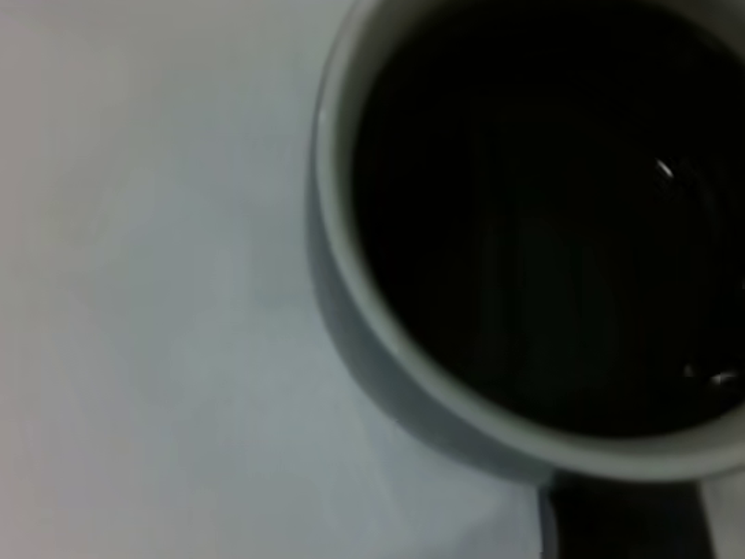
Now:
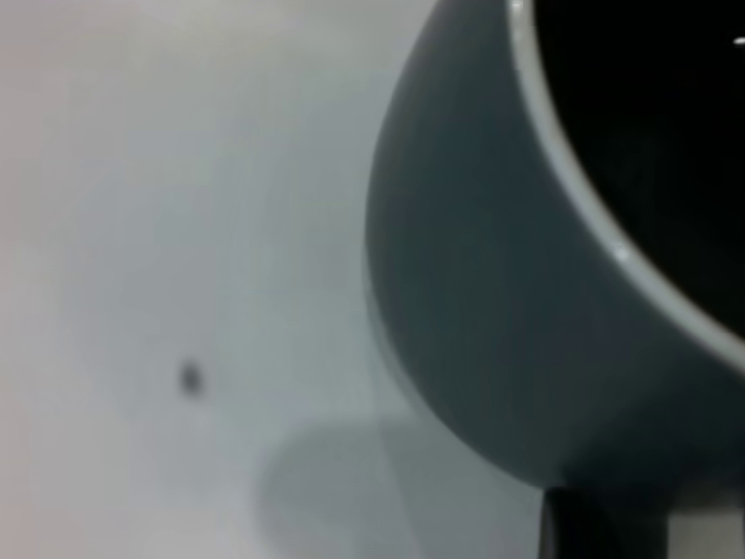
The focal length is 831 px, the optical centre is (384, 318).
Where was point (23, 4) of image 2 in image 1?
out of view
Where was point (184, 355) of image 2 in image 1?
out of view
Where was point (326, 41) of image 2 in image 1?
out of view
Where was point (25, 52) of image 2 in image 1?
out of view
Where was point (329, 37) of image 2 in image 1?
out of view
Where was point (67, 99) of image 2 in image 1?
out of view
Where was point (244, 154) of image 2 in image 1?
out of view
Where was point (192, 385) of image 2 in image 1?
out of view
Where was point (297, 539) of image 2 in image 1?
out of view
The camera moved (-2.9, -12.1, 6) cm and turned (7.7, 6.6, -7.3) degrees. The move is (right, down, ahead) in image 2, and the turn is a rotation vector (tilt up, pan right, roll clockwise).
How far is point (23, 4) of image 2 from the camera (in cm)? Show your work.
In image 1: out of view, so can't triangulate
Estimated depth ≈ 18.0 cm
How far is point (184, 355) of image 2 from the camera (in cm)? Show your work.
In image 1: out of view, so can't triangulate
Estimated depth ≈ 16.9 cm
